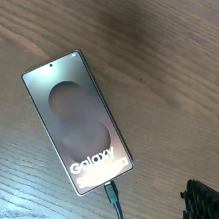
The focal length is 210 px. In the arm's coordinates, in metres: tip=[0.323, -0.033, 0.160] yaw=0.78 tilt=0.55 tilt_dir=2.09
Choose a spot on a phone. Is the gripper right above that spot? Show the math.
Phone: pixel (77, 120)
Spot straight below the gripper: (72, 154)
Offset right in the picture ≈ 0.005 m
Offset up in the picture ≈ 0.041 m
Picture right, in the arm's axes = (cos(yaw), sin(yaw)) = (cos(0.78), sin(0.78)) = (0.711, 0.703)
Picture up, in the arm's axes = (-sin(yaw), cos(yaw)) = (-0.703, 0.711)
Move = offset right * picture right + offset up * picture up = 0.005 * (0.711, 0.703) + 0.041 * (-0.703, 0.711) = (-0.025, 0.033) m
Target = tip + move = (0.323, -0.033) + (-0.025, 0.033) = (0.298, 0.000) m
Distance to move = sqrt((-0.025)^2 + 0.033^2) = 0.041 m
Lined up (within 0.02 m)? 0.041 >= 0.02, so no
